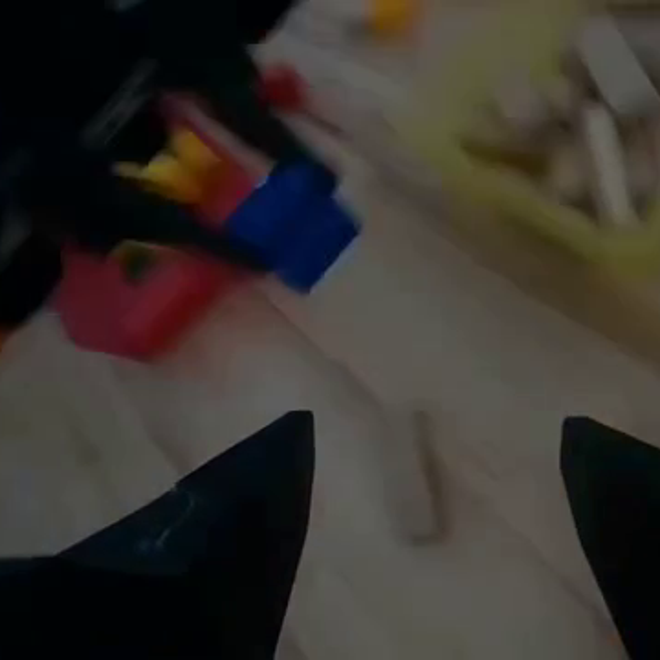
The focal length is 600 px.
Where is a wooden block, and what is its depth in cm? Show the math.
Pixel: (616, 72)
Edge pixels: (592, 81), (635, 56)
Apparent span = √((635 − 592)² + (81 − 56)²) = 50 px
Real span ≈ 2.7 cm
Depth = focal length × real span ÷ apparent span = 600 × 2.7 ÷ 50 = 32.4 cm
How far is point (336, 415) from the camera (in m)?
0.393
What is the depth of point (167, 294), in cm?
45.6
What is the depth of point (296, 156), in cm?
19.5
